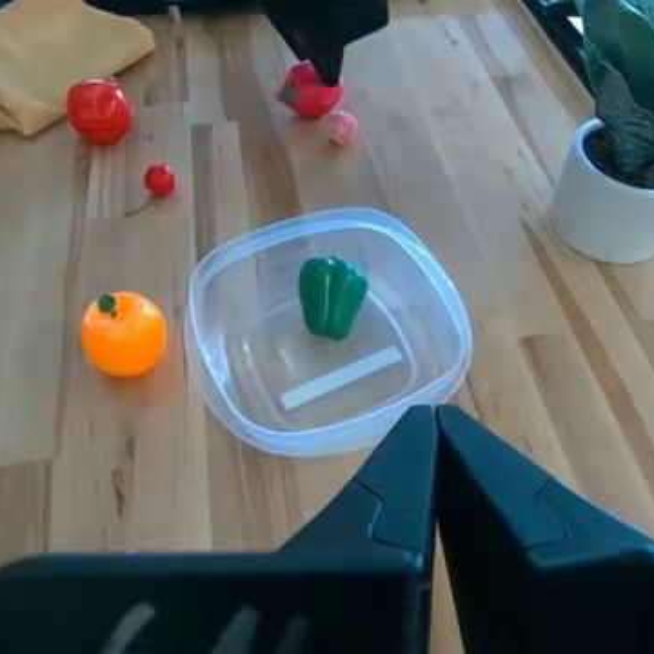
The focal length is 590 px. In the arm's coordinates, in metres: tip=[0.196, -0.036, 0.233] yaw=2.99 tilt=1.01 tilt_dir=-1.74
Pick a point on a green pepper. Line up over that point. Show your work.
Green pepper: at (329, 297)
Where the gripper would land: (383, 651)
Error right in the image ≈ -0.037 m
Error up in the image ≈ 0.206 m
Image right, in the arm's axes = (cos(yaw), sin(yaw)) = (cos(2.99), sin(2.99)) = (-0.989, 0.151)
Image up, in the arm's axes = (-sin(yaw), cos(yaw)) = (-0.151, -0.989)
Move = error right · image right + error up · image up = -0.037 · (-0.989, 0.151) + 0.206 · (-0.151, -0.989) = (0.005, -0.209) m
New position = tip + move = (0.196, -0.036) + (0.005, -0.209) = (0.201, -0.245) m
Distance to move = √(0.005² + (-0.209)²) = 0.209 m
Lined up already (within 0.02 m)? 0.209 ≥ 0.02, so no
